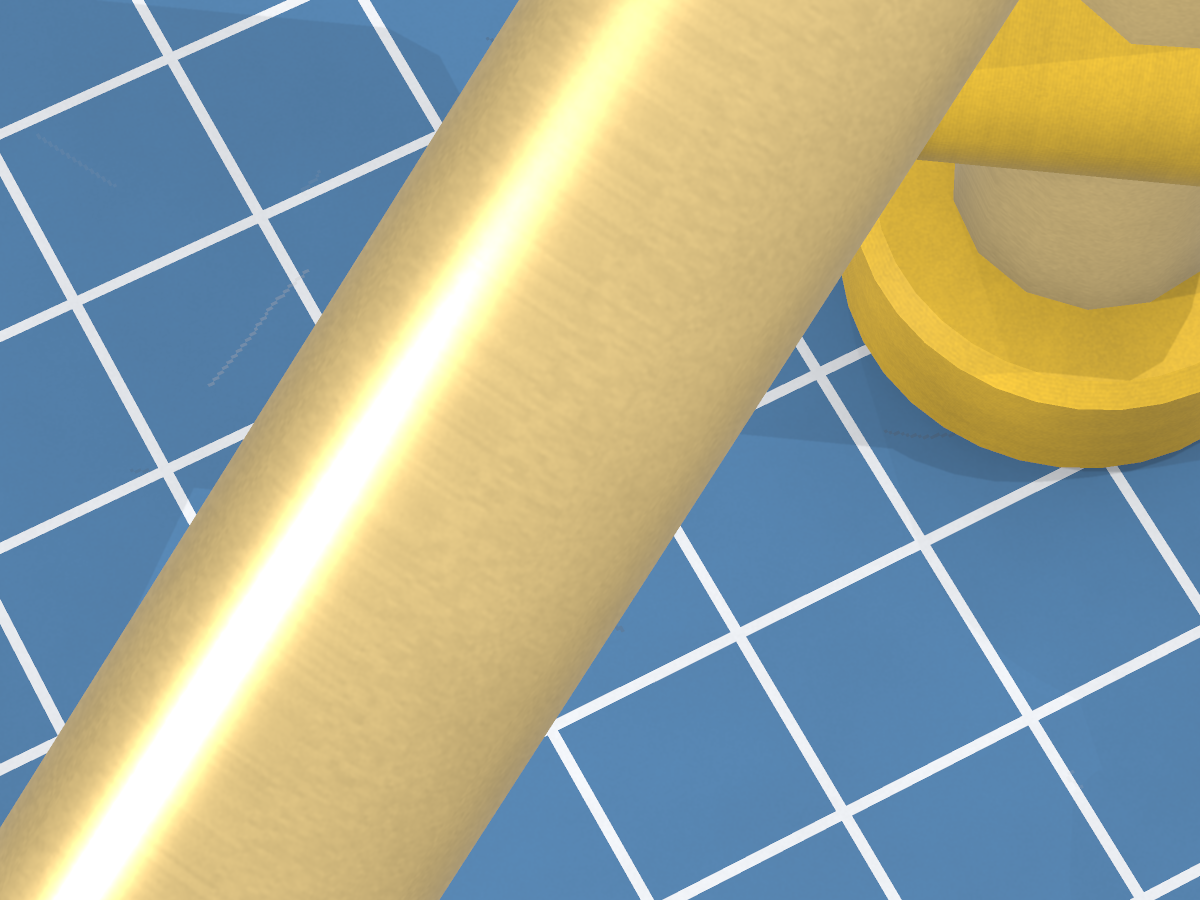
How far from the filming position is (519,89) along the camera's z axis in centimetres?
51.6

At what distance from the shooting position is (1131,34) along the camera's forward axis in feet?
2.297

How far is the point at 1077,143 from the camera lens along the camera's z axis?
2.354ft

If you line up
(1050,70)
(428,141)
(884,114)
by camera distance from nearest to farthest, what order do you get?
(884,114), (1050,70), (428,141)

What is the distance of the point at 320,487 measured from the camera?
1.701 feet

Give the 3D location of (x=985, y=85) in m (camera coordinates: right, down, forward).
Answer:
(0.065, -0.061, 0.708)

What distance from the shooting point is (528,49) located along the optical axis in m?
0.517

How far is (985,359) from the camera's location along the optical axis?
788 millimetres

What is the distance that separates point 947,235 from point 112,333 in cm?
16.4

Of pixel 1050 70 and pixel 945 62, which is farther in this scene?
pixel 1050 70

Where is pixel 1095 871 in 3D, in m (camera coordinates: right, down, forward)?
(0.092, 0.079, 0.784)

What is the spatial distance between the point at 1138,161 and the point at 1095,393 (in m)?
0.075

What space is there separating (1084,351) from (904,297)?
35 mm

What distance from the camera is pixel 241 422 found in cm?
81.6

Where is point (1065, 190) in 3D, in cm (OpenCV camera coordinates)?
(8.3, -4.7, 75.4)

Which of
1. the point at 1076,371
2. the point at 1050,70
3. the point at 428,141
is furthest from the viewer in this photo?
the point at 428,141

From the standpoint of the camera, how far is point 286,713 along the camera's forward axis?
1.698 feet

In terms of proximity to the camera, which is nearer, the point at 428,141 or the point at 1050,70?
the point at 1050,70

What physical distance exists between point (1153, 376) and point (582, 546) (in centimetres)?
28.8

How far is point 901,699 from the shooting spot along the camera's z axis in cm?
79.7

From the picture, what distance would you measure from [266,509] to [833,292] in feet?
1.060

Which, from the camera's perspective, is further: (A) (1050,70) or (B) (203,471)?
(B) (203,471)

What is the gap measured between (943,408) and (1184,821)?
9.1 cm
